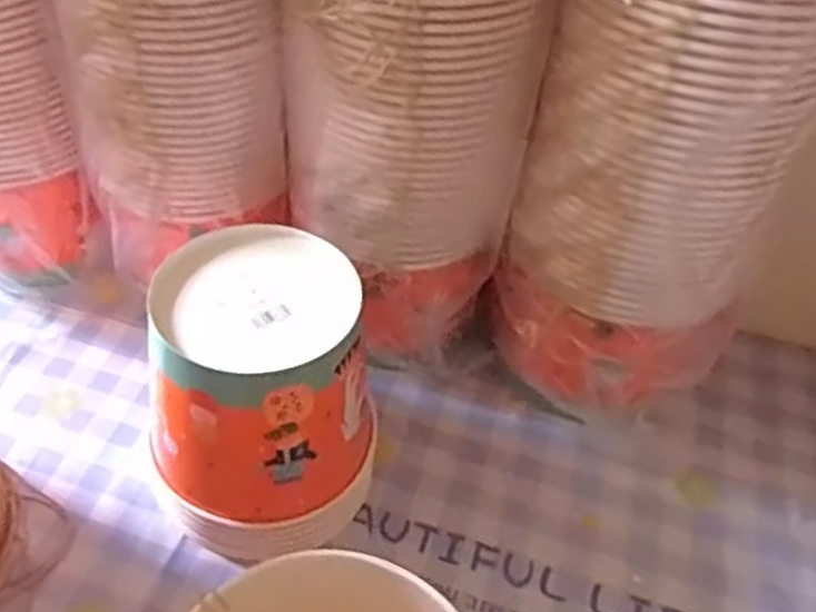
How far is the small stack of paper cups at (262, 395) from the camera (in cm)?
54.5
